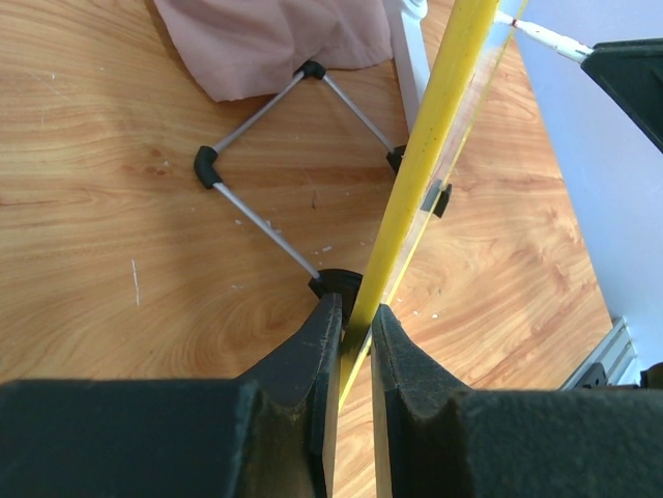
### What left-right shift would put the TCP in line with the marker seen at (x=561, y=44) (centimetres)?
right by 11.8

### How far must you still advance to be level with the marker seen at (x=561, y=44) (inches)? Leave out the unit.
7.3

